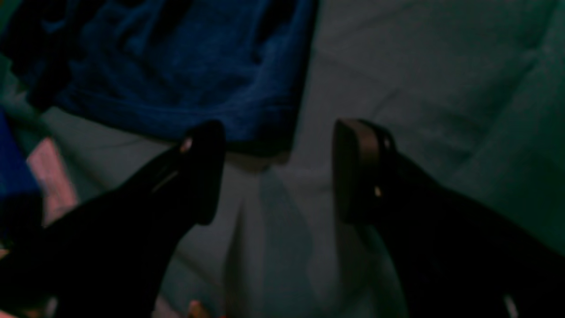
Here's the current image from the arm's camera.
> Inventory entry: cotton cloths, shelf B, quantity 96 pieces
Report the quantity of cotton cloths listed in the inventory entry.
The entry lists 96 pieces.
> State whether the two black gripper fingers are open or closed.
Open
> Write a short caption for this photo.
Dark blue cloth between gripper fingers
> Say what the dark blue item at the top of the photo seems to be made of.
It seems to be made of soft fabric.
> How far back from the lens is pixel (495,104) in cm? Leave out the unit.
9.4
